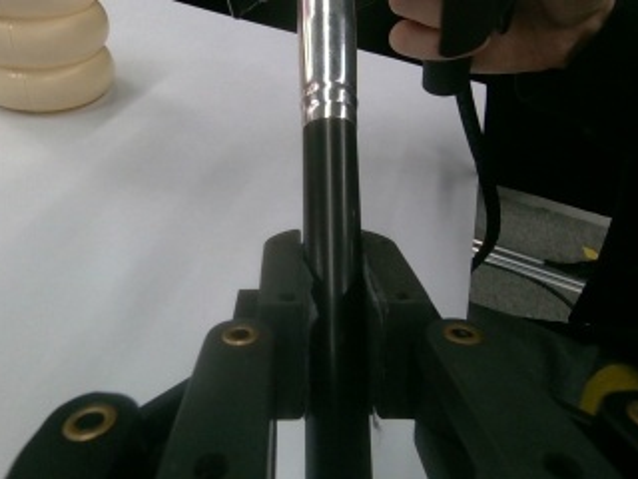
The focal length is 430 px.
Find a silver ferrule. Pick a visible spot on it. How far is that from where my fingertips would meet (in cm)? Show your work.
Where the fingertips would meet: pixel (322, 268), depth: about 11.4 cm
Silver ferrule: pixel (318, 20), depth: about 8.7 cm
Forward = object depth - fingertip depth = 8.7 - 11.4 = -2.7 cm
Right of the fingertips: about -0.3 cm
Down from the fingertips: about -5.2 cm
Total distance = sqrt(forward^2 + right^2 + down^2) = sqrt((-2.7)^2 + (-0.3)^2 + (-5.2)^2) = 5.9 cm
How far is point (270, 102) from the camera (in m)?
0.38
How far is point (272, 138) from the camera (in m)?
0.33
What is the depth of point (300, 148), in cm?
33.0
